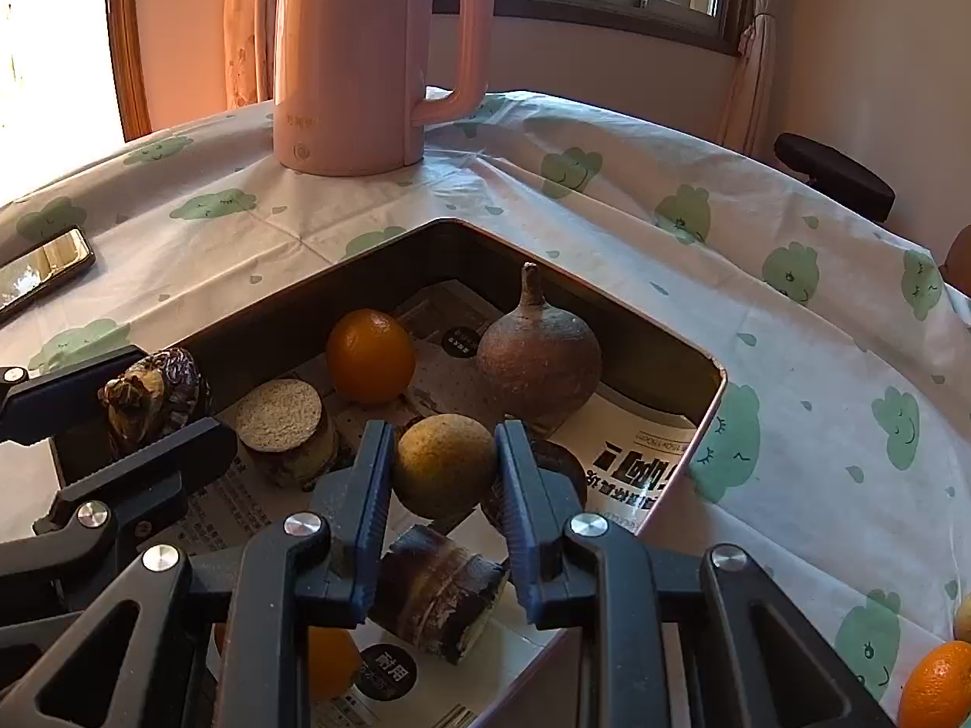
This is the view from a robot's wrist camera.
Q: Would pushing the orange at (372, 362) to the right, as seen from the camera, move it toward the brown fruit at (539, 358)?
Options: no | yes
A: yes
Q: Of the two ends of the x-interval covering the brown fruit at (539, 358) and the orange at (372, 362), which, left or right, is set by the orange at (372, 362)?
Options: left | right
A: left
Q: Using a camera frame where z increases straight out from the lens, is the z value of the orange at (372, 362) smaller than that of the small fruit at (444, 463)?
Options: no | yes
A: no
